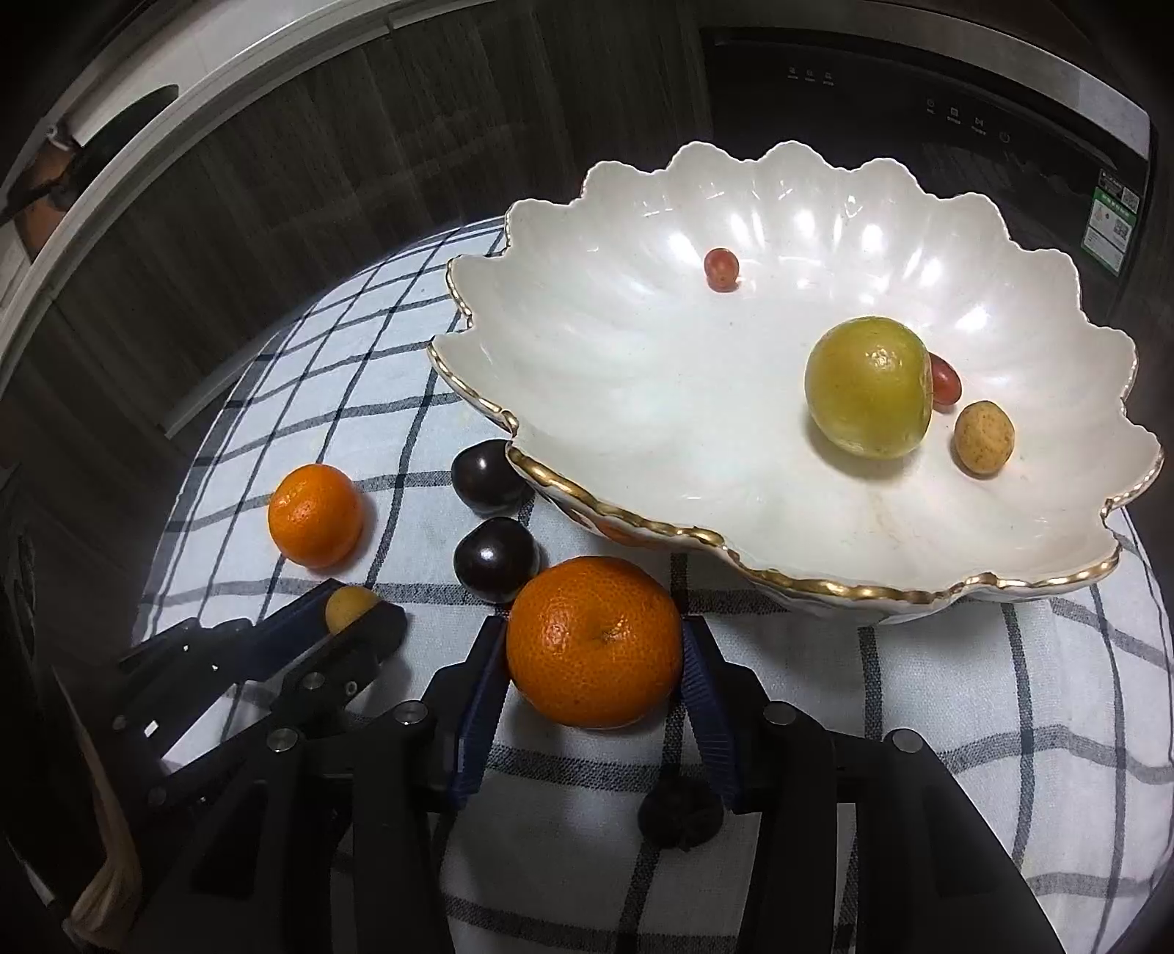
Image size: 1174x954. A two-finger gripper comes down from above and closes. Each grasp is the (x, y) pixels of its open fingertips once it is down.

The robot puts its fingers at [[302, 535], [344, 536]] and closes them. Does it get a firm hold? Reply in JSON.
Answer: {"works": false, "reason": "too_narrow"}

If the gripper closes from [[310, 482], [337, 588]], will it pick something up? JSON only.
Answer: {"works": true}

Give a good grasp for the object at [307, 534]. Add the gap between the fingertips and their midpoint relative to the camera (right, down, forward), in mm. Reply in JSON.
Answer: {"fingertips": [[285, 587], [370, 465]], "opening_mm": 67, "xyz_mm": [-115, 9, 171]}

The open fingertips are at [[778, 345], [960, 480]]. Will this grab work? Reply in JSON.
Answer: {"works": true}

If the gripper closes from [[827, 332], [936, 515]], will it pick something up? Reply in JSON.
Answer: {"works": true}

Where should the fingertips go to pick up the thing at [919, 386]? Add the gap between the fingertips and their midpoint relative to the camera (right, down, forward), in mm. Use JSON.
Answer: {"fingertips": [[773, 374], [949, 454]], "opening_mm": 70, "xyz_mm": [92, -32, 132]}

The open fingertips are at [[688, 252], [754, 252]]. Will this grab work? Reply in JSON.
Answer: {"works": false, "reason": "misses"}

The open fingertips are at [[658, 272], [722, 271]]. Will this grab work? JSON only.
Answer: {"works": false, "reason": "finger_hits_object"}

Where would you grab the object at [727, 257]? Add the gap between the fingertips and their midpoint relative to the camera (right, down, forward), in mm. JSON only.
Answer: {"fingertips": [[685, 275], [758, 277]], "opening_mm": 39, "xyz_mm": [69, -121, 212]}

